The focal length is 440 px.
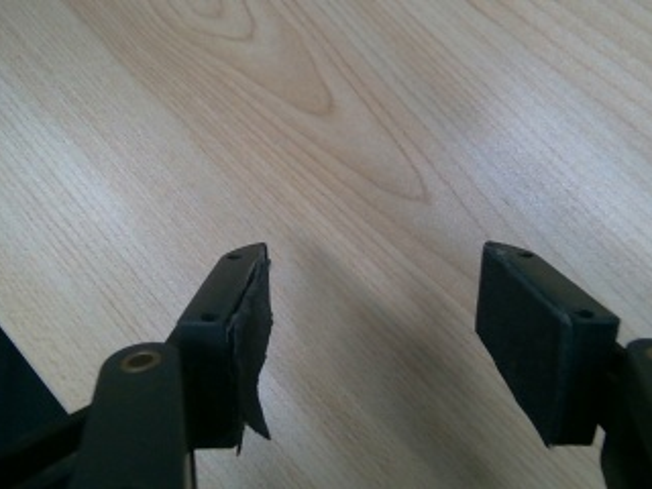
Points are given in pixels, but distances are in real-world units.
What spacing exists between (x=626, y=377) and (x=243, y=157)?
11.3cm

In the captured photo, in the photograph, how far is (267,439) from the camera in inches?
4.95

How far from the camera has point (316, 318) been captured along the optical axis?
13.0 centimetres

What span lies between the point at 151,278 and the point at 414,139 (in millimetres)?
91

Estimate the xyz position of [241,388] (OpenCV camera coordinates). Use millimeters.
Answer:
(-13, 23, 70)

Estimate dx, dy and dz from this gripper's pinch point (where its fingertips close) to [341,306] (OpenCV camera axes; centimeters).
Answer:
(-0.7, 1.2, 1.8)

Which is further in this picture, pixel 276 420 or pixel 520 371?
pixel 276 420

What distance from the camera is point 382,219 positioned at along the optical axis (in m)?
0.132

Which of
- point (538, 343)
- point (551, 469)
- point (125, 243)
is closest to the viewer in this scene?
point (538, 343)

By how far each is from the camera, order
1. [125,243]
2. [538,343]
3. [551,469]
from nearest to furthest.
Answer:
[538,343]
[551,469]
[125,243]

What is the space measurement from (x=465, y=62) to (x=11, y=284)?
15.8 centimetres

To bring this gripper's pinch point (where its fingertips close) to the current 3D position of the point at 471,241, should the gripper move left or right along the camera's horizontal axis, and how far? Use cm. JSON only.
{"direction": "right", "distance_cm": 3.1}

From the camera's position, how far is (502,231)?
128mm

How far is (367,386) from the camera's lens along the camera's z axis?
12.6cm

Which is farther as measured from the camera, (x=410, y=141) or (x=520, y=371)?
(x=410, y=141)

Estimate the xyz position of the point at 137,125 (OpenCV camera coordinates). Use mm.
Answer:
(-61, -38, 144)

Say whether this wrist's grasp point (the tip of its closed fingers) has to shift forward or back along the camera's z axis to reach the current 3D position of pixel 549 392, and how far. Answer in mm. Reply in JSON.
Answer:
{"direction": "back", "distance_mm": 41}

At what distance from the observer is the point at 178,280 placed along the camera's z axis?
0.445ft

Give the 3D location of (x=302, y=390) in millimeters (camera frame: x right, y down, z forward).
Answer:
(-7, 42, 128)

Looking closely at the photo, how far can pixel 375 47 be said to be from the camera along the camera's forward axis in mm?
139

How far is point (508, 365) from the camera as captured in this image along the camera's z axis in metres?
0.084

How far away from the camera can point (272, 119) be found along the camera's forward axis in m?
0.140

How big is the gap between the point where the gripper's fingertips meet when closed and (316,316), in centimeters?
2.7

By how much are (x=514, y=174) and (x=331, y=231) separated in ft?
0.188

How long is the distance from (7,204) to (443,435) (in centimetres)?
15.2
